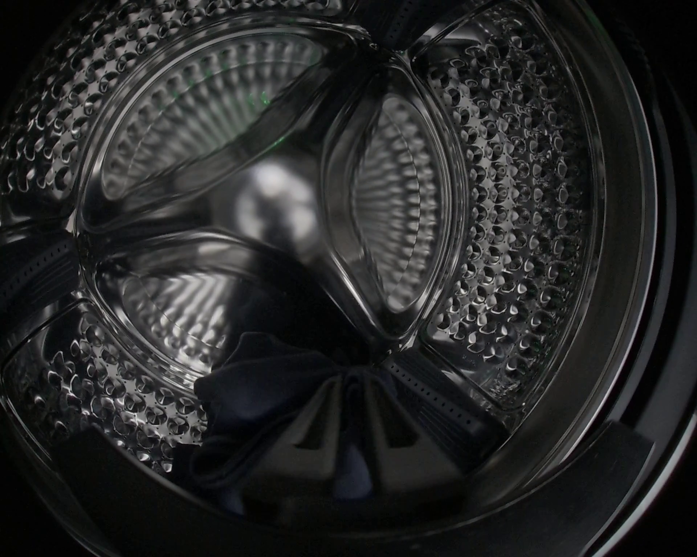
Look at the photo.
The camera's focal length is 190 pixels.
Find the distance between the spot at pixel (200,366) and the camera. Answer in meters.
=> 0.184 meters
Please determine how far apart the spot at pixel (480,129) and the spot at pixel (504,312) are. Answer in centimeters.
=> 21.9 centimeters
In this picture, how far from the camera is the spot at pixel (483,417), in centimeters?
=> 11.5 centimeters
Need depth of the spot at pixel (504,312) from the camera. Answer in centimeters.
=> 17.3 centimeters
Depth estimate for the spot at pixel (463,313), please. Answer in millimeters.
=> 219 millimeters
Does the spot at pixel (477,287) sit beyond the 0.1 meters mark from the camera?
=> Yes
